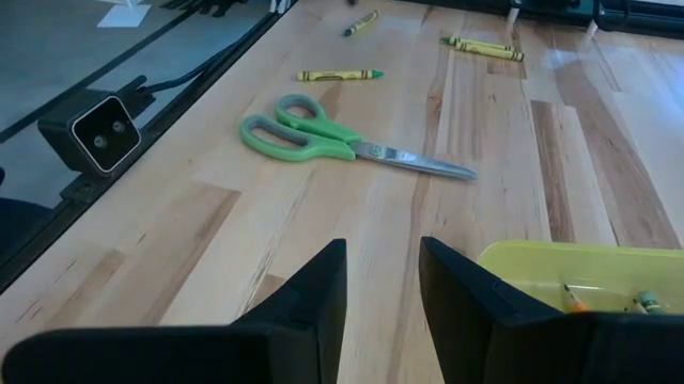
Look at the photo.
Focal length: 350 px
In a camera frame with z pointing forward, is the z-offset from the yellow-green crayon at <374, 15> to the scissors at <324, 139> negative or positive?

negative

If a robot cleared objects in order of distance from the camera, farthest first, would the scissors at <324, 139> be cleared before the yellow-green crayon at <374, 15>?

no

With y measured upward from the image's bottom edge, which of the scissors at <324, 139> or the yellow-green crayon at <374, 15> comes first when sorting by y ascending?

the scissors

